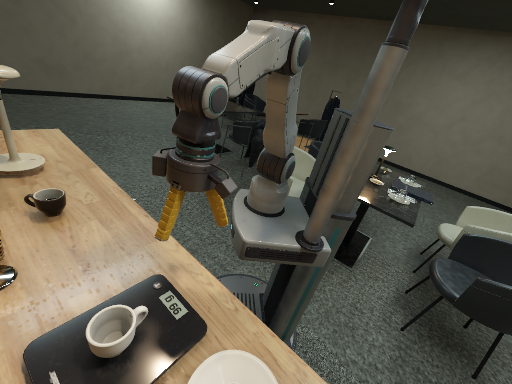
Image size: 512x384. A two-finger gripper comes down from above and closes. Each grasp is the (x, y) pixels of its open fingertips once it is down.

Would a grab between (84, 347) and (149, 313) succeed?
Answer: Yes

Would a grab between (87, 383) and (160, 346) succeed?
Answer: No

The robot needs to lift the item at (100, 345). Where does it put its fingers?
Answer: [[84, 345], [151, 317]]

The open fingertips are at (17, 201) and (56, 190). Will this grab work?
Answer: No

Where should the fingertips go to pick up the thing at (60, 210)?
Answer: [[27, 211], [70, 197]]

